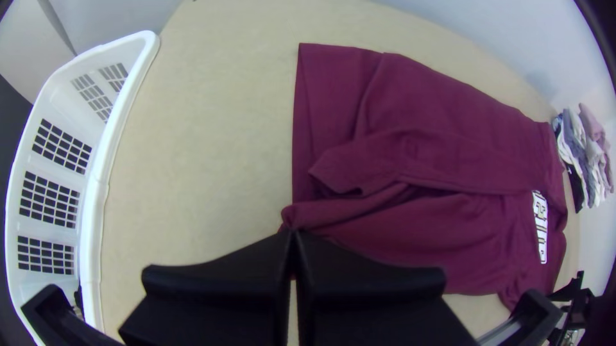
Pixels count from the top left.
What depth would a depth sensor at the camera report for the spot at <388, 115>? Measure in centimeters.

19.5 centimetres from the camera.

How much distance lies between the spot at <388, 115> and the spot at <465, 211>, point to point? Measure in centimeters.

Roughly 12.6 centimetres in a straight line.

In the actual world, the spot at <206, 24> is how far from the spot at <257, 175>? Measure in centimeters.

About 23.5 centimetres, straight-line.

Which object, the spot at <257, 175> or the spot at <330, 11>, has more distance to the camera?

The spot at <330, 11> is the more distant one.

